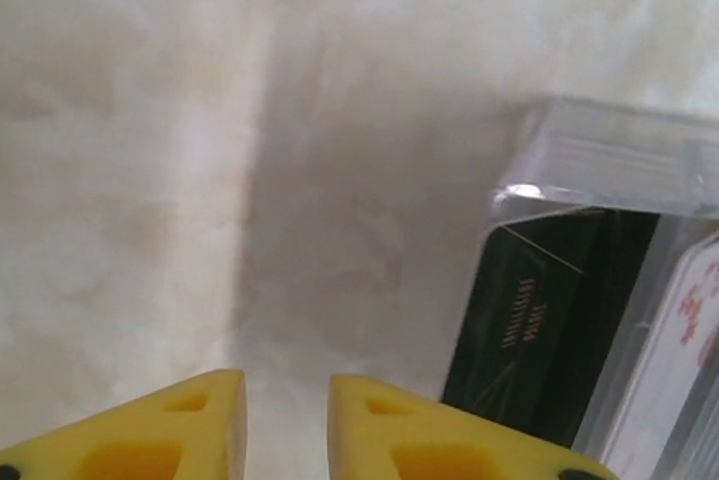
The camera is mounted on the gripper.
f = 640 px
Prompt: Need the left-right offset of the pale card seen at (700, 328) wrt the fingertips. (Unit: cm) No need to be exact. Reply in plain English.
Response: Just about 8 cm right.

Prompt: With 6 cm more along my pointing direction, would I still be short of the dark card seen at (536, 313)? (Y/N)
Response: N.

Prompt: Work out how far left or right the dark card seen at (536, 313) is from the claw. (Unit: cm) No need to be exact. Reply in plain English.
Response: Estimate: 5 cm right.

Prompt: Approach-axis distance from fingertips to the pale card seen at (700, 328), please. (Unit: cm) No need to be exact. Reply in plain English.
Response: 3 cm.

